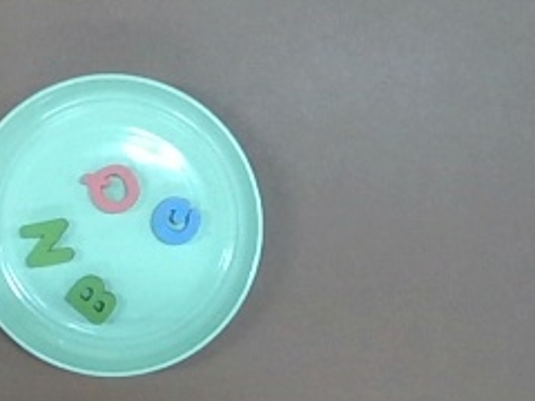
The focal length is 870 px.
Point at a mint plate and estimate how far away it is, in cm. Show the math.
Position in the image: (16, 161)
Edges: (112, 74), (112, 375)
Size in pixels = 375 - 74 = 301 px
Physical size ≈ 19.8 cm
Distance from the camera = focal length × physical size / size in pixels = 870 × 19.8 / 301 = 57.2 cm
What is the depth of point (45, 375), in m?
0.60
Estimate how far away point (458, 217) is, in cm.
58.2
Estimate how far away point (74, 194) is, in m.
0.58
